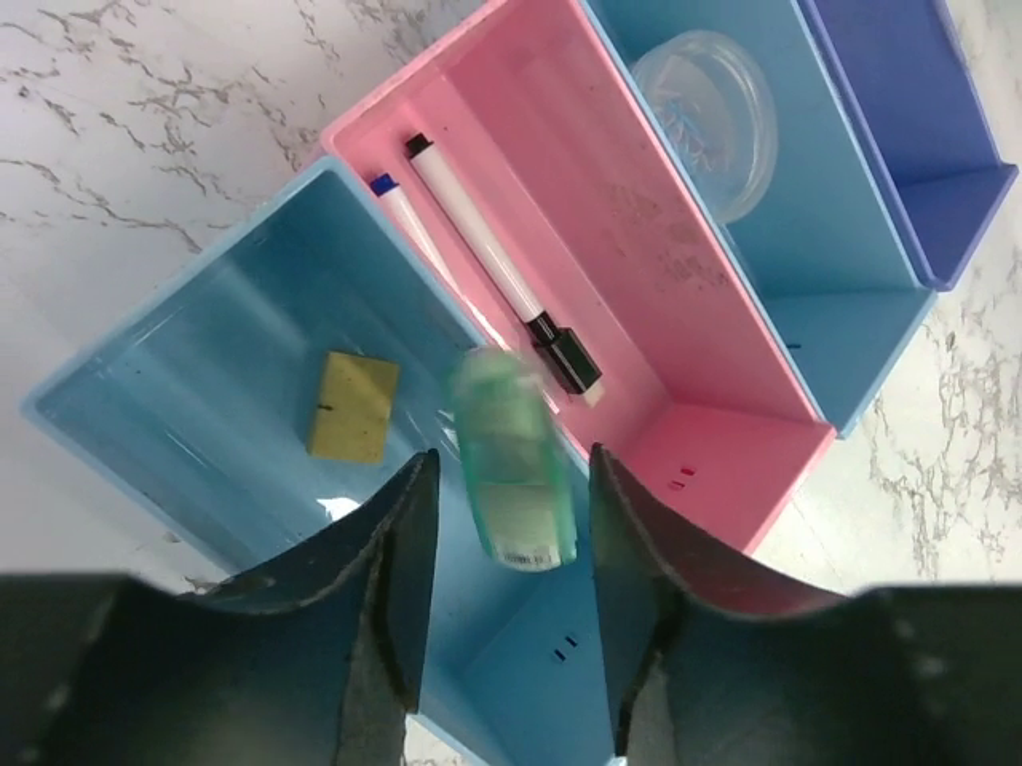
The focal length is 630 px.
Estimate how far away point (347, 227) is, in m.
0.150
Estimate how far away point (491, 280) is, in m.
0.223
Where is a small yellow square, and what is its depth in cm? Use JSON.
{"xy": [355, 406], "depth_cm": 18.9}
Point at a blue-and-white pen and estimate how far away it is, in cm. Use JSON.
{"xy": [412, 219], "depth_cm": 19.8}
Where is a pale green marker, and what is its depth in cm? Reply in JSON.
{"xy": [514, 463], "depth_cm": 13.4}
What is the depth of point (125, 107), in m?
0.170
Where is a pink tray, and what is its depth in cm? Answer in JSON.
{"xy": [639, 240], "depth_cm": 20.2}
